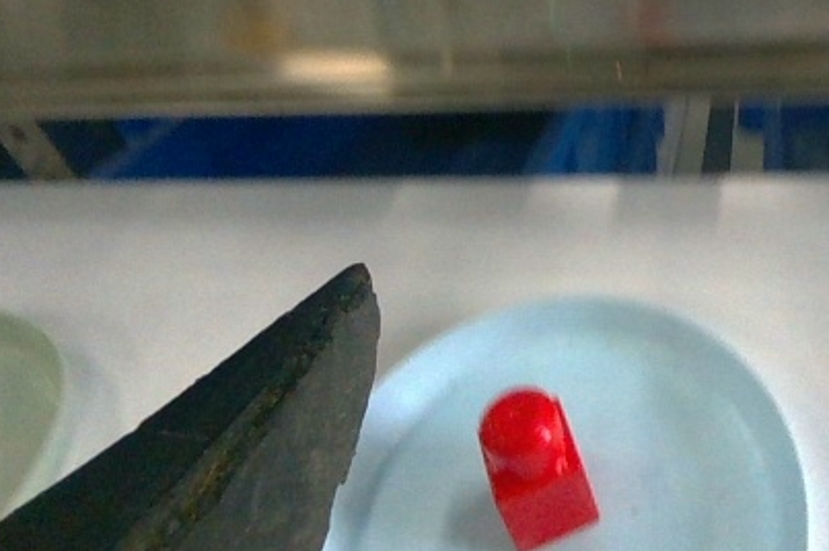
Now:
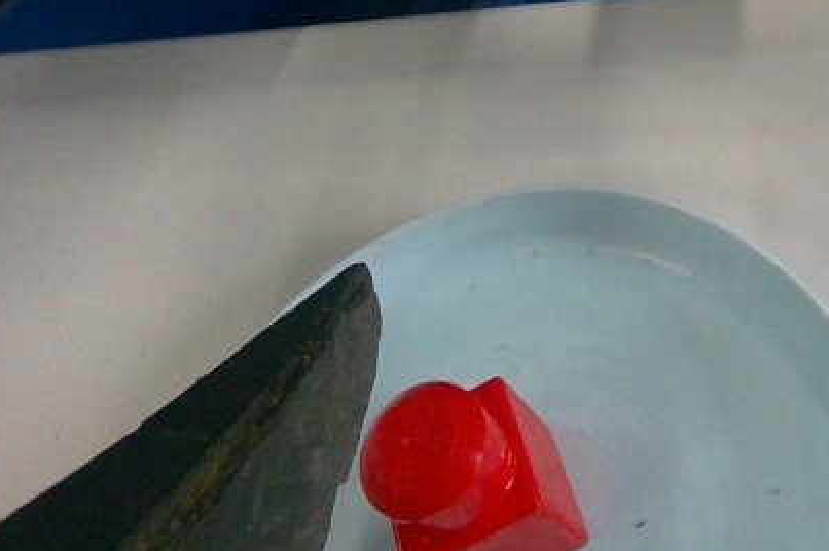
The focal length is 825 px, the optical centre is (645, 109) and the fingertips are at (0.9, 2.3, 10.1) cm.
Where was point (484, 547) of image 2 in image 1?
[545, 494]
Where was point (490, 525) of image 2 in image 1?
[550, 476]
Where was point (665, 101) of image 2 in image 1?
[664, 248]
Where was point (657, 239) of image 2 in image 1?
[654, 334]
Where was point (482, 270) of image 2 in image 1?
[535, 349]
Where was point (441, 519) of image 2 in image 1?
[522, 468]
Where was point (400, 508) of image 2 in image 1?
[499, 452]
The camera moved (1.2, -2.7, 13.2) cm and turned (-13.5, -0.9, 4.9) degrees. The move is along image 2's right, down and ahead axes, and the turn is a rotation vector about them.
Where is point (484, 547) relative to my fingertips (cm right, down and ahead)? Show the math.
Same point in image 1: (545, 494)
Lens distortion: small
Corrected for the turn = (545, 494) rotated by (13.5, 0.9, -4.9) degrees = (588, 283)
Shift in y = 283 − 547 = -264 px
Pixels from centre = 283 − 109 = 174 px
Depth = (focal length × move down − pixels from centre × move ahead) ÷ shift = (825 × (-2.7) − 174 × 13.2) ÷ (-264) = (-2227.5 − 2296.8) ÷ (-264) = -4524.3 ÷ (-264) = 17.1 cm
Right of the camera = (x − centre x) × depth ÷ focal length = (484 − 645) × 17.1 ÷ 825 = -3.3 cm
Down from the camera = (y − centre y) × depth ÷ focal length = (547 − 109) × 17.1 ÷ 825 = 9.1 cm
Offset = (right, down, depth) − fingertips = (-3.3, 9.1, 17.1) − (0.9, 2.3, 10.1) = (-4.2, 6.8, 7.0) cm
Would closing now pinch that exact spot? no
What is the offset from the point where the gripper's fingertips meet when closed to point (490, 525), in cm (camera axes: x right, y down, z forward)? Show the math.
Same point in image 1: (550, 476)
Lens distortion: small
Corrected for the turn = (550, 476) rotated by (13.5, 0.9, -4.9) degrees = (591, 267)
Shift in y = 267 − 525 = -258 px
Pixels from centre = 267 − 109 = 158 px
Depth = (focal length × move down − pixels from centre × move ahead) ÷ shift = (825 × (-2.7) − 158 × 13.2) ÷ (-258) = (-2227.5 − 2085.6) ÷ (-258) = -4313.1 ÷ (-258) = 16.7 cm
Right of the camera = (x − centre x) × depth ÷ focal length = (490 − 645) × 16.7 ÷ 825 = -3.1 cm
Down from the camera = (y − centre y) × depth ÷ focal length = (525 − 109) × 16.7 ÷ 825 = 8.4 cm
Offset = (right, down, depth) − fingertips = (-3.1, 8.4, 16.7) − (0.9, 2.3, 10.1) = (-4.0, 6.1, 6.6) cm
Would closing now pinch that exact spot? no
